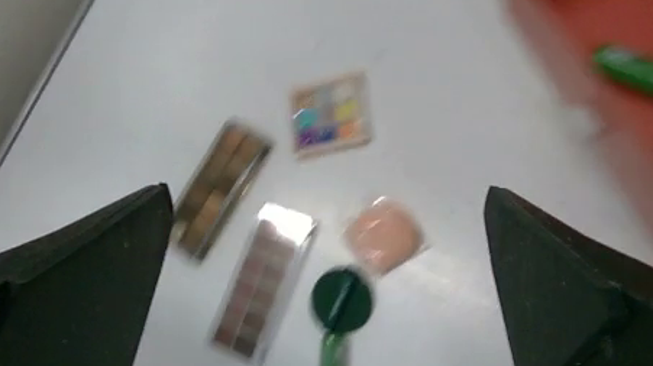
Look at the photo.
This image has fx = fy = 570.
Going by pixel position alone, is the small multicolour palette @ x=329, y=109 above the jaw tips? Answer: Yes.
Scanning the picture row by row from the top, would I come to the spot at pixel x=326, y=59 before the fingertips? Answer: Yes.
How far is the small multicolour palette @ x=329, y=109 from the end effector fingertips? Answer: Approximately 37.8 centimeters.
